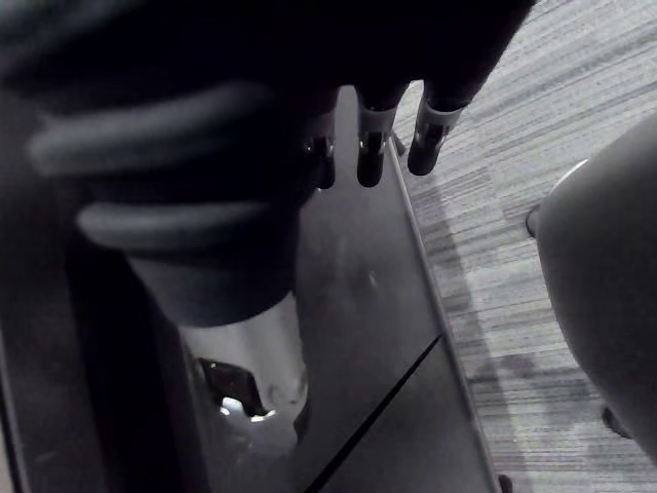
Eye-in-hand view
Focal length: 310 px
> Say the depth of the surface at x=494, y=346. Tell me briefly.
Looks like 54.7 cm.
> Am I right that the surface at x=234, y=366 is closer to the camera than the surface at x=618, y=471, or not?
Yes
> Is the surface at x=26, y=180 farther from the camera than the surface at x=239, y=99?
Yes
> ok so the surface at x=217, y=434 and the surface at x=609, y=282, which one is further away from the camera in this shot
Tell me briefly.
Looks like the surface at x=609, y=282.
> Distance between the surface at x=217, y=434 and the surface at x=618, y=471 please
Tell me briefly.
About 66.6 cm apart.
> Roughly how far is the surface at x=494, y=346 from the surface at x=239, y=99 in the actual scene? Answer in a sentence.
That's roughly 62.4 cm.
